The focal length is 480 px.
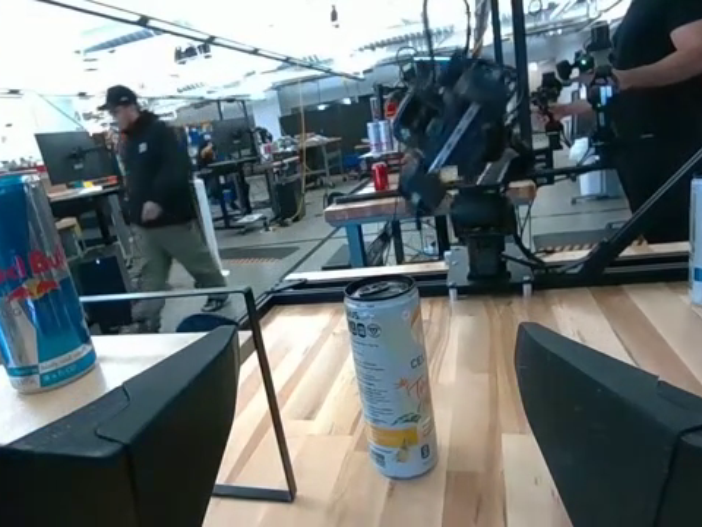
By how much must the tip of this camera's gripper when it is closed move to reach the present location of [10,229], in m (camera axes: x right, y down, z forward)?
(-0.208, -0.040, 0.162)

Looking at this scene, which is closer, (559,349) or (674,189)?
(559,349)

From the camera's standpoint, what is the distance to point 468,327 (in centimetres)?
63.2

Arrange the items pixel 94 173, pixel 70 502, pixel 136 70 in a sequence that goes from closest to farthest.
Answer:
pixel 70 502 → pixel 94 173 → pixel 136 70

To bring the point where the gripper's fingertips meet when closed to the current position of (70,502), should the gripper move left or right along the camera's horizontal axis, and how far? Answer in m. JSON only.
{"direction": "left", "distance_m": 0.035}

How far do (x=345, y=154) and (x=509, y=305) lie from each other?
4646 millimetres

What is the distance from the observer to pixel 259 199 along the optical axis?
18.367 feet

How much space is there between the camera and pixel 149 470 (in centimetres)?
6.4

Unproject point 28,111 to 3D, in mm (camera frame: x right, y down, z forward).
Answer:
(-3199, -1503, 4544)

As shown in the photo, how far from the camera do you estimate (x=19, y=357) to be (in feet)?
0.936

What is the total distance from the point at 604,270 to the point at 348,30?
16.022 feet

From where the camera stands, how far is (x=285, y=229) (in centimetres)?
540.2

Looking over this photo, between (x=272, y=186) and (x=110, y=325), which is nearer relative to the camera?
(x=110, y=325)

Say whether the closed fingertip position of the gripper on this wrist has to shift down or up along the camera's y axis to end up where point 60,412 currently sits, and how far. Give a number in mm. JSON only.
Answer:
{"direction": "down", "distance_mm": 67}

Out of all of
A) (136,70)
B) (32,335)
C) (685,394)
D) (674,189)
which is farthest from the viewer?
(136,70)

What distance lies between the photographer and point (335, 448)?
43.4cm

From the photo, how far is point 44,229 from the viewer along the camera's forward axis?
0.286 m

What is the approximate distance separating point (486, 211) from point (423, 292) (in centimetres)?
16.2

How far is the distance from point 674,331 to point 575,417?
56.0 cm

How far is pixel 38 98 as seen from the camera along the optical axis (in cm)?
458.2

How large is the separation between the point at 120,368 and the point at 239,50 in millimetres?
5322

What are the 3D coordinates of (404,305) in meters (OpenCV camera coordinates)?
(0.038, 0.030, 0.344)

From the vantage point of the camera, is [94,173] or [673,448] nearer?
[673,448]

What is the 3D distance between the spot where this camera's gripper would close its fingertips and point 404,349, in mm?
247

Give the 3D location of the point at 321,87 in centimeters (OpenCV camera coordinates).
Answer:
(-32.5, -188.8, 507.7)

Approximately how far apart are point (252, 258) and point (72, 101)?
8.345 feet

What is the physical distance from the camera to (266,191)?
18.171 ft
